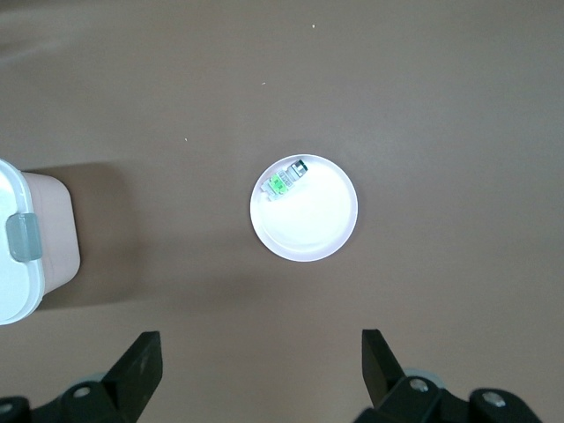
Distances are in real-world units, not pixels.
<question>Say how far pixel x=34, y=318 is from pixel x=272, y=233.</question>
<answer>0.48 m</answer>
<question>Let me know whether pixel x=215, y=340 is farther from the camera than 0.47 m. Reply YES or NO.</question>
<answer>YES</answer>
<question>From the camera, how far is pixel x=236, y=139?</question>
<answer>0.60 m</answer>
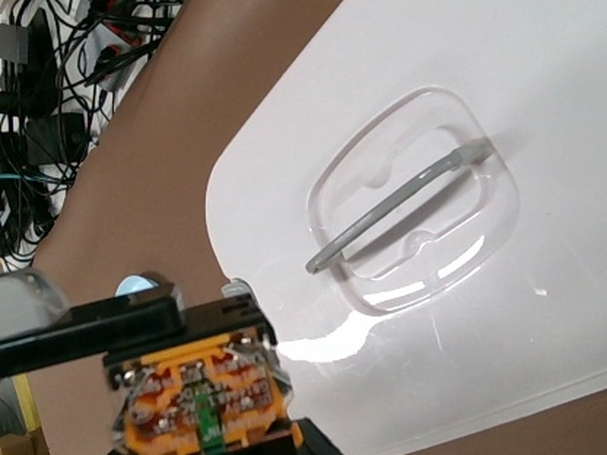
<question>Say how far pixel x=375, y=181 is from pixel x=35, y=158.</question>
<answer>0.88 m</answer>
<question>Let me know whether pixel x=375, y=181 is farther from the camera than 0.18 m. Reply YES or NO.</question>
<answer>YES</answer>
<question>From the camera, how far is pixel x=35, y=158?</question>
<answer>1.01 m</answer>
